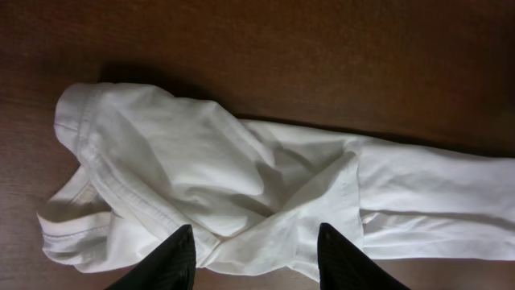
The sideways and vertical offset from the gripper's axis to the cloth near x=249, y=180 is 0.006m to the left and 0.049m down.
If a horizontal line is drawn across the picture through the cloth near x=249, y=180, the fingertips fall below it.
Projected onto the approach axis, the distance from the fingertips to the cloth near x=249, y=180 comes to 0.112m.
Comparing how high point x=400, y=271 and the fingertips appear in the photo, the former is lower.
